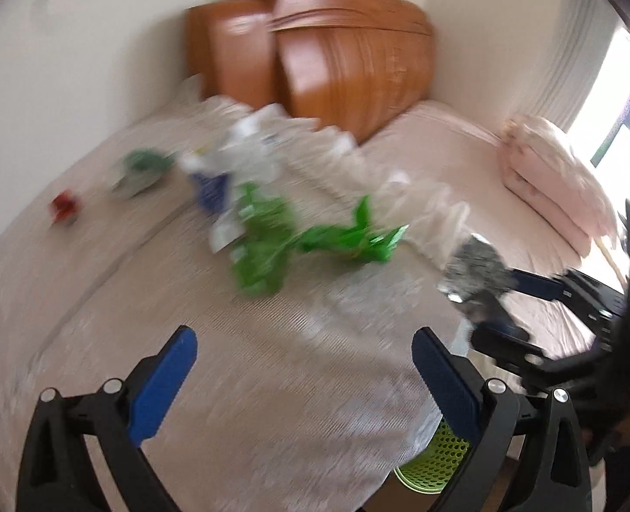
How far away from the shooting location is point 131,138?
332 mm

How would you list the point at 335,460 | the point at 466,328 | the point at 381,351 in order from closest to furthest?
1. the point at 335,460
2. the point at 381,351
3. the point at 466,328

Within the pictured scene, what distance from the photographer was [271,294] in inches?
8.55

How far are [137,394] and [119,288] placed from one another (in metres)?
0.188

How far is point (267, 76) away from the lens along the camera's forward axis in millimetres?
432

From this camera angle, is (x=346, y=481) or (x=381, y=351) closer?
(x=346, y=481)

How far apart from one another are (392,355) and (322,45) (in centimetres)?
63.5

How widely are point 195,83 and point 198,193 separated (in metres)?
0.297

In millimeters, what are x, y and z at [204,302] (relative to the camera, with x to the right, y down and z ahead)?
(-91, 38, 206)

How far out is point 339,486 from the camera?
5.45 inches

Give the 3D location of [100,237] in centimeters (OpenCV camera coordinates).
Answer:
(-23.4, -2.2, 22.2)

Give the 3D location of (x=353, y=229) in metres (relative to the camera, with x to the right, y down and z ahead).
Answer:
(0.032, -0.022, 0.218)

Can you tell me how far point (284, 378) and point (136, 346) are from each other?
0.411ft

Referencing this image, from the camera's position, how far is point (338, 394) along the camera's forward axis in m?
0.179

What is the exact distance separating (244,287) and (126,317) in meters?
0.115

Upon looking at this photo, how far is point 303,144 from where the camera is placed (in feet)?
1.036

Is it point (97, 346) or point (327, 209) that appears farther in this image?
point (327, 209)

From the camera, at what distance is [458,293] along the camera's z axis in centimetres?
16.2

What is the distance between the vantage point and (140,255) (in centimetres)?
21.9

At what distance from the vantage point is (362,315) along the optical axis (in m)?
0.217

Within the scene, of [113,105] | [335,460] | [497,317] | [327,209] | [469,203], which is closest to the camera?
[497,317]

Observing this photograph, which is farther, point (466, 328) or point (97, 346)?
point (466, 328)

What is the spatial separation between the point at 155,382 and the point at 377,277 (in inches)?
8.03
